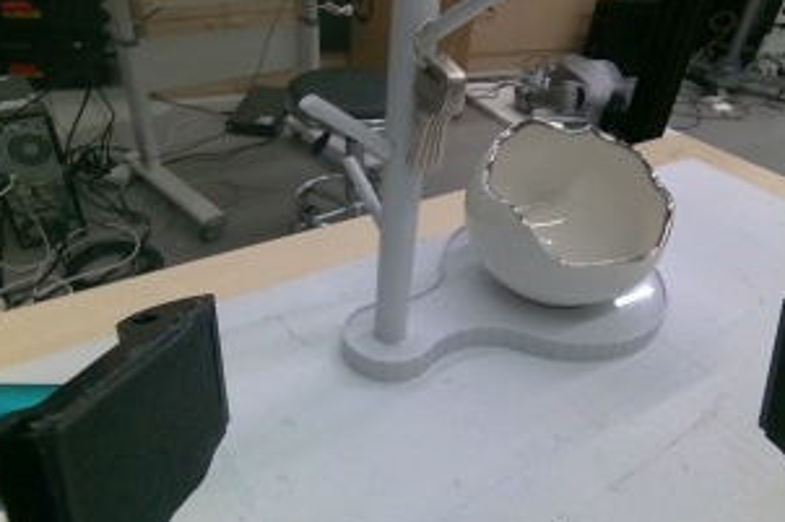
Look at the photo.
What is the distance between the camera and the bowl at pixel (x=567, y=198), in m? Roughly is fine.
0.42 metres.
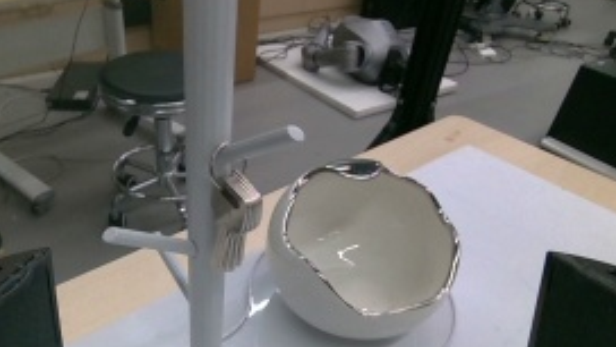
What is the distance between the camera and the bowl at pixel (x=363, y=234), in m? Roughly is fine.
0.40 metres.
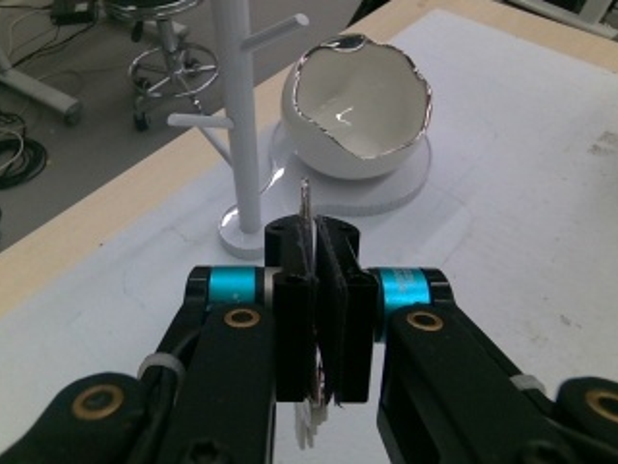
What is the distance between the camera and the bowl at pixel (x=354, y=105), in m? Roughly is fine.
0.43 metres.
